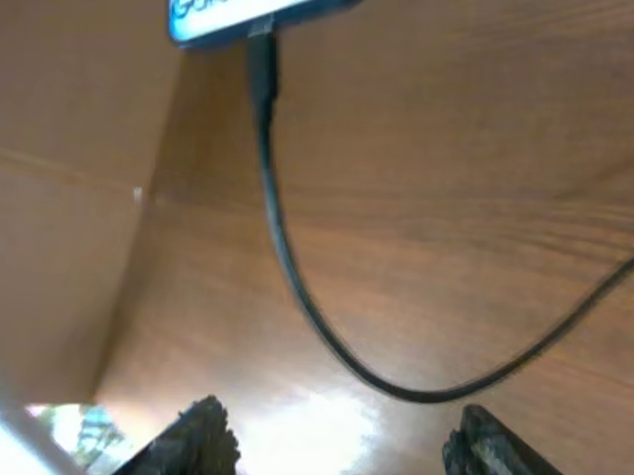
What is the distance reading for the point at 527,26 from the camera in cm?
38.7

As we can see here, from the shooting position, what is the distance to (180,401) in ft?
2.19

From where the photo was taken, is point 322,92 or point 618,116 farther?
point 322,92

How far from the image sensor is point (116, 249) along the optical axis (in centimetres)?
91.1

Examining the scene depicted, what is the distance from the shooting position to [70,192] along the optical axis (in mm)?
850

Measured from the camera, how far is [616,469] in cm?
27.1

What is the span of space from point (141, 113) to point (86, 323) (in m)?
0.39

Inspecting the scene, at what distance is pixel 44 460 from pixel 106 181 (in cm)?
64.4

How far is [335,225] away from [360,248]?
4.6cm

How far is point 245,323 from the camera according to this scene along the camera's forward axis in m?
0.59

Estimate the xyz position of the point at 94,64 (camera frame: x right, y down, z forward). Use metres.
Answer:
(-0.375, -0.294, 0.852)

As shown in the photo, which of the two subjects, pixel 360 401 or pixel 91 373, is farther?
pixel 91 373

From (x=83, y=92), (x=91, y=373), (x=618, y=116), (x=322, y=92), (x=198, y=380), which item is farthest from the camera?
(x=91, y=373)

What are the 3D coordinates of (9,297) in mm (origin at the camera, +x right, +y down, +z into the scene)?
(-495, 98, 814)

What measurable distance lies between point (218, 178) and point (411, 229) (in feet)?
1.27

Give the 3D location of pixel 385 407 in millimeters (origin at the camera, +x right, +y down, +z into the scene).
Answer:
(58, 144, 407)

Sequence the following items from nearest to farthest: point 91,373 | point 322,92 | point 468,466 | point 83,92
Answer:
point 468,466, point 322,92, point 83,92, point 91,373

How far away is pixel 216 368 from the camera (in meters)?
0.62

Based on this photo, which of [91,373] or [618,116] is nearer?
[618,116]

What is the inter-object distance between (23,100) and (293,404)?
0.65 metres

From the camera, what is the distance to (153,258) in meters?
0.85

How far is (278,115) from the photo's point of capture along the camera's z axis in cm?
64.6

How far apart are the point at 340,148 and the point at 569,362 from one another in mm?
320
